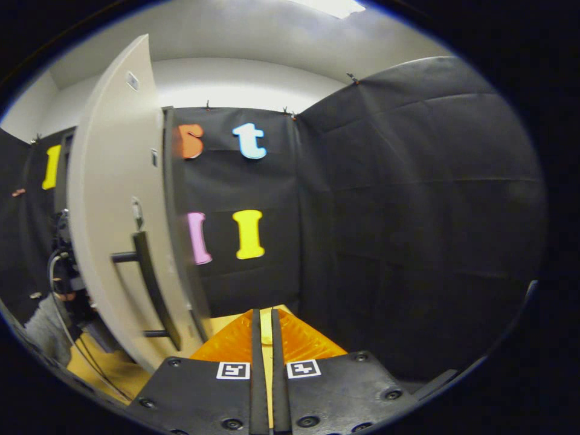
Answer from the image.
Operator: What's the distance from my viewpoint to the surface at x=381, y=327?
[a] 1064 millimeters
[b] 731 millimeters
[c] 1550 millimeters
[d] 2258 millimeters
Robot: b
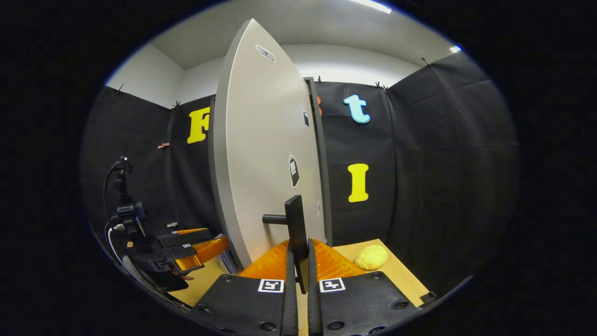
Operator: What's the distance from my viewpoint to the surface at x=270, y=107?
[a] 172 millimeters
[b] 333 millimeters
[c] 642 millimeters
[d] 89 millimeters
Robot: a
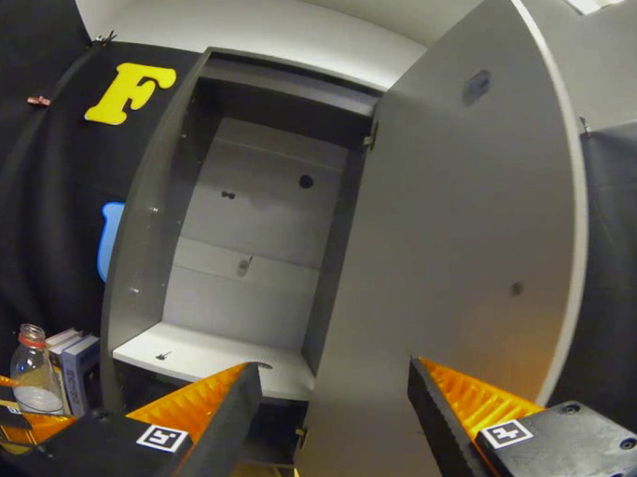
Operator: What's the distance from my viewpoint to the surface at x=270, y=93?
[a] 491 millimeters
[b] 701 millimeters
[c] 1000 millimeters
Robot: a
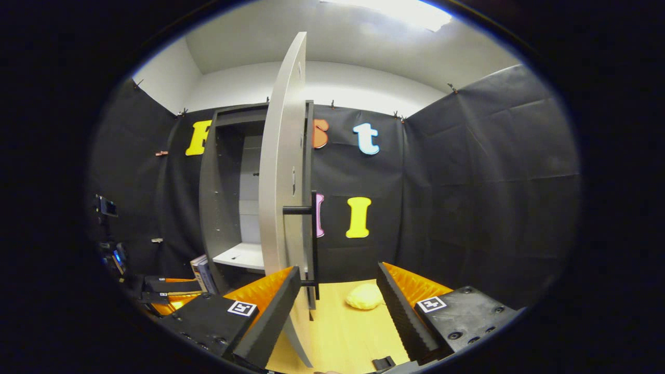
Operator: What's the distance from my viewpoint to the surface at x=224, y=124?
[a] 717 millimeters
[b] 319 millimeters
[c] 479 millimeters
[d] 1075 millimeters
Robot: c
